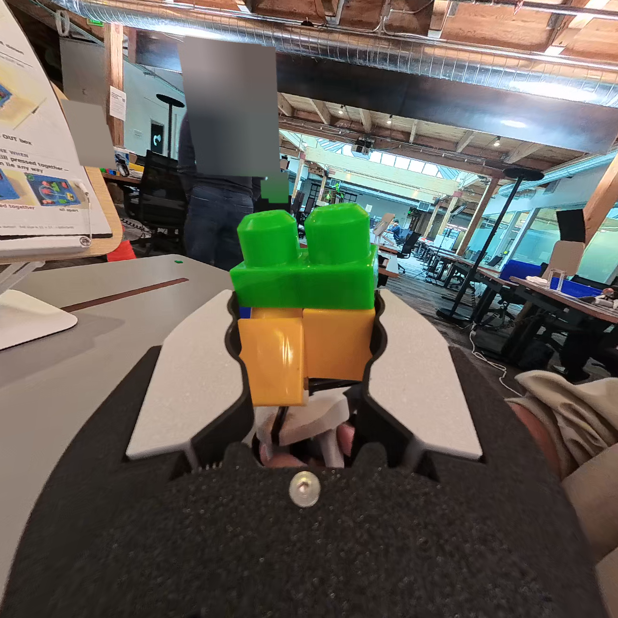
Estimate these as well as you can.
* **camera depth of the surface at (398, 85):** 343.3 centimetres
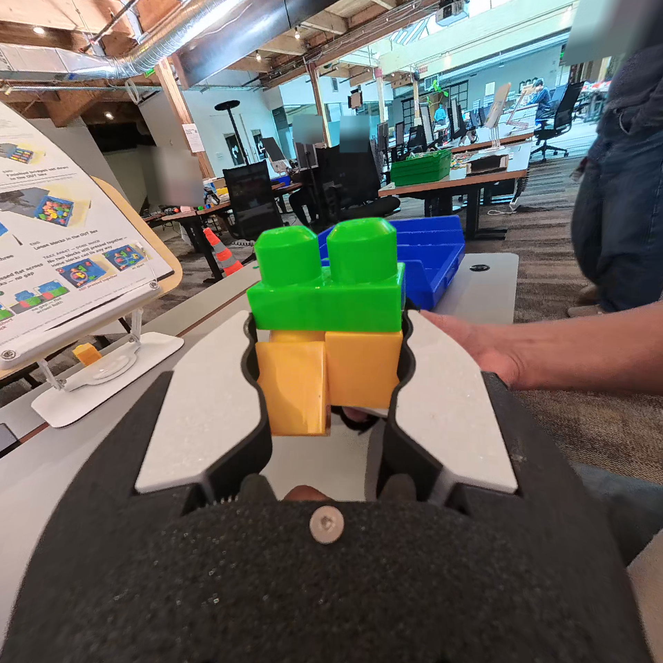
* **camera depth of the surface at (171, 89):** 451.4 centimetres
